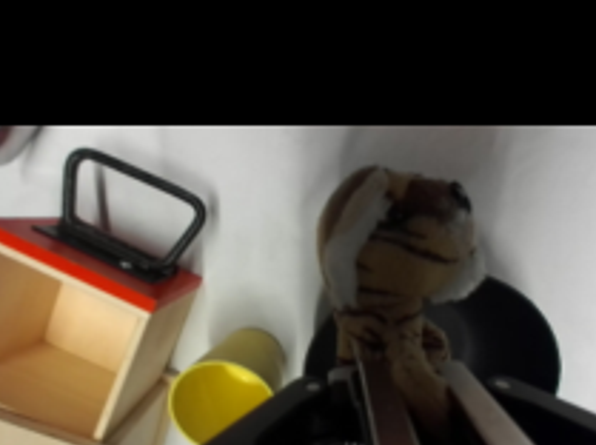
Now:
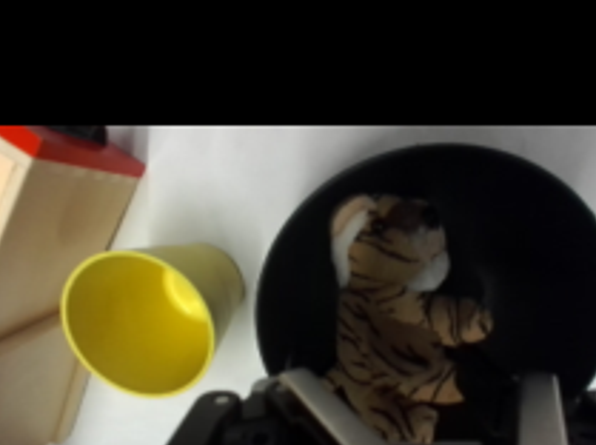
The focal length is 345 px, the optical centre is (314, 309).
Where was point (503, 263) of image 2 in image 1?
[480, 321]
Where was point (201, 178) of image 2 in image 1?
[244, 281]
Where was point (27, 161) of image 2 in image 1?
[147, 315]
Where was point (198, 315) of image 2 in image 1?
[255, 382]
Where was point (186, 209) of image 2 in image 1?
[235, 304]
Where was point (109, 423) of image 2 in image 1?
out of view
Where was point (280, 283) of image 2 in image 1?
[318, 362]
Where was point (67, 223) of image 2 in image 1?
[160, 338]
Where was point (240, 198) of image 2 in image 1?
[275, 292]
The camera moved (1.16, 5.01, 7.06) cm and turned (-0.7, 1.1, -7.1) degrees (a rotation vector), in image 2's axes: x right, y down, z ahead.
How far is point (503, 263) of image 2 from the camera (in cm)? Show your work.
Match in image 1: (480, 321)
Lens distortion: small
Without the rotation = (480, 321) rotated by (0.7, -1.1, 7.1) degrees = (469, 337)
Parallax in y = 337 - 263 = 74 px
Pixels from centre = 337 - 309 = 28 px
Depth = (focal length * move down - pixels from centre * move ahead) / parallax = (345 * 5.01 - 28 * 7.06) / 74 = (1728.45 - 197.68) / 74 = 1530.77 / 74 = 20.7 cm
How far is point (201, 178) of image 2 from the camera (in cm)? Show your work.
Match in image 1: (244, 281)
Lens distortion: small
Without the rotation = (244, 281) rotated by (0.7, -1.1, 7.1) degrees = (241, 268)
Parallax in y = 268 - 178 = 90 px
Pixels from centre = 268 - 309 = -41 px
Depth = (focal length * move down - pixels from centre * move ahead) / parallax = (345 * 5.01 - (-41) * 7.06) / 90 = (1728.45 - (-289.46)) / 90 = 2017.91 / 90 = 22.4 cm
